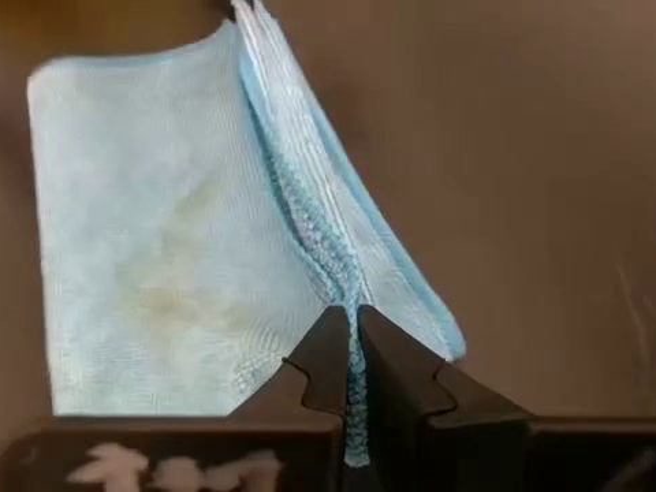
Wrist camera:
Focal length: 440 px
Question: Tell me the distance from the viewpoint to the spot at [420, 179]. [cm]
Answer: The camera is 18.3 centimeters from the spot at [420, 179].

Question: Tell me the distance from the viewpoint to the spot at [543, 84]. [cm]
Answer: The camera is 19.5 centimeters from the spot at [543, 84].

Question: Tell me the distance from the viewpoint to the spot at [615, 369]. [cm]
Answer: The camera is 15.1 centimeters from the spot at [615, 369].

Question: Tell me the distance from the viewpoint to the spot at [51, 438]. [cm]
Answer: The camera is 3.4 centimeters from the spot at [51, 438].

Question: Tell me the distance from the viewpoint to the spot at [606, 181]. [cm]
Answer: The camera is 17.6 centimeters from the spot at [606, 181].

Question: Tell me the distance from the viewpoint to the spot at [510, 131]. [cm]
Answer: The camera is 18.8 centimeters from the spot at [510, 131].

